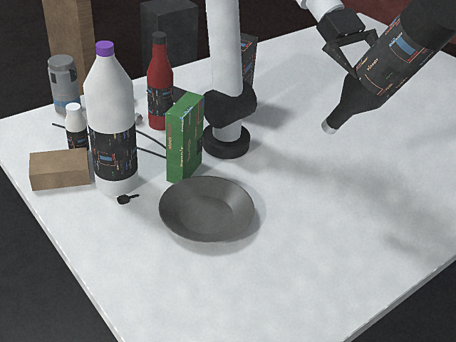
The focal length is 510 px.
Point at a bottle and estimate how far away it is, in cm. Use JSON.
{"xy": [76, 127], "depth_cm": 107.0}
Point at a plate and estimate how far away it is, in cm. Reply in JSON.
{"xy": [206, 209], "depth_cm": 102.4}
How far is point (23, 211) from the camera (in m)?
2.13
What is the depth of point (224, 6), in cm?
98.3
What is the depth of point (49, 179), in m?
1.03
